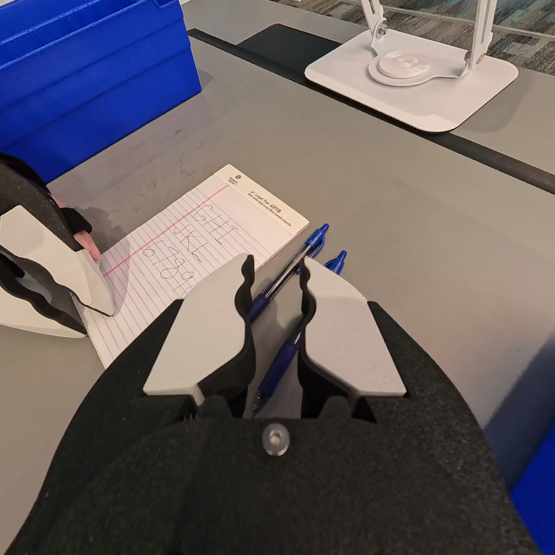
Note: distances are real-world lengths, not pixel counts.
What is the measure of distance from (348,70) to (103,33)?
29.1 cm

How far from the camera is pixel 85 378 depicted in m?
0.183

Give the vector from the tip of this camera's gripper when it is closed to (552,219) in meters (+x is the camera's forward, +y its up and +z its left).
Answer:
(0.052, 0.038, -0.231)

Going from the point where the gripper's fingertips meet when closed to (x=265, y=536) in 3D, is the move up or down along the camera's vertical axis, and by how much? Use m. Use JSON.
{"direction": "down", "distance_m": 0.052}

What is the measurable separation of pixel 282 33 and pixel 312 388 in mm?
562

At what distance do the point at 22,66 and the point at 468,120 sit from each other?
455 millimetres

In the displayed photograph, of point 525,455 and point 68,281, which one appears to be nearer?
point 525,455

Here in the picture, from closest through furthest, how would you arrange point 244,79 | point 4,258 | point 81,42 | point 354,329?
point 354,329, point 4,258, point 81,42, point 244,79

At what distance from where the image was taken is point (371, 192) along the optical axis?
0.230 meters

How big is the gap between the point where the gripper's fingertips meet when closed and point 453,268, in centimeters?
14.9

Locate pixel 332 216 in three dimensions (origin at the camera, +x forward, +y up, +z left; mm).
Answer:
(223, 59, -53)

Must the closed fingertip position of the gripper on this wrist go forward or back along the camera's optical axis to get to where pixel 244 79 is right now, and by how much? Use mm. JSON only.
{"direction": "forward", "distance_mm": 211}

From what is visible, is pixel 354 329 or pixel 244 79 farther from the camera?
pixel 244 79

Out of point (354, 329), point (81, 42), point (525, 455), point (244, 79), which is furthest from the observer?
point (244, 79)

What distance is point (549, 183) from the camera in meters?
0.210

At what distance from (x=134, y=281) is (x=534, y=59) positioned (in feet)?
8.432

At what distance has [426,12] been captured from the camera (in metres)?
1.950

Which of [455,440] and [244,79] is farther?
[244,79]

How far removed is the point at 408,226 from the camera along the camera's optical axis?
208 millimetres

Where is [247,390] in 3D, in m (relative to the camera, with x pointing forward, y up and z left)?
(0.164, -0.079, 0.022)

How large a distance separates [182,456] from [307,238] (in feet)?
0.625

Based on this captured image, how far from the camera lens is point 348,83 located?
1.010ft

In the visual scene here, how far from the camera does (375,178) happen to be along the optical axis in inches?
9.33

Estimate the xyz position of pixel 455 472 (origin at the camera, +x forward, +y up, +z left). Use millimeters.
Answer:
(48, -40, -37)

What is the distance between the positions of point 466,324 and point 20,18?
0.640m

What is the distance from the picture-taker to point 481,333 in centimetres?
16.4

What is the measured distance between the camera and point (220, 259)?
0.705 feet
